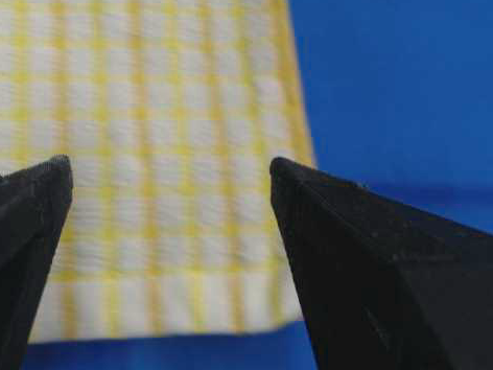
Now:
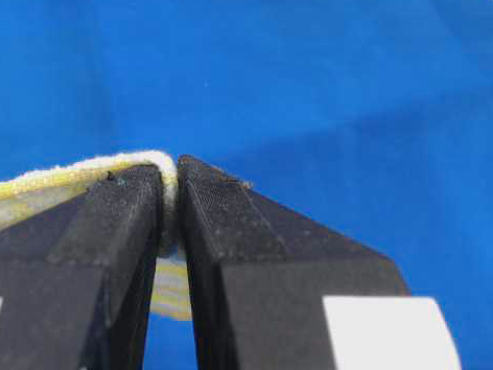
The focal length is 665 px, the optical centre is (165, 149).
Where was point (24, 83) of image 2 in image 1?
out of view
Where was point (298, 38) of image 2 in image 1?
out of view
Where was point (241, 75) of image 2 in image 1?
out of view
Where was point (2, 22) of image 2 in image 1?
out of view
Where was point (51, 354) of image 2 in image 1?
on the gripper
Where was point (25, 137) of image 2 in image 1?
out of view
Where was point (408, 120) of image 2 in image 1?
out of view
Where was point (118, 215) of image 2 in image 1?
on the gripper
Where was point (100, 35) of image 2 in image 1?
out of view
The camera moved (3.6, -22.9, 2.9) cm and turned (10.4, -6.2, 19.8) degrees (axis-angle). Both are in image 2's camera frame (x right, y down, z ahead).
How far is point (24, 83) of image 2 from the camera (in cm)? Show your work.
In image 1: out of view, so can't triangulate
Depth by eye ≈ 35.2 cm
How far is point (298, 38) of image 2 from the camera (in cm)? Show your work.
In image 1: out of view, so can't triangulate
Depth by eye ≈ 35.6 cm
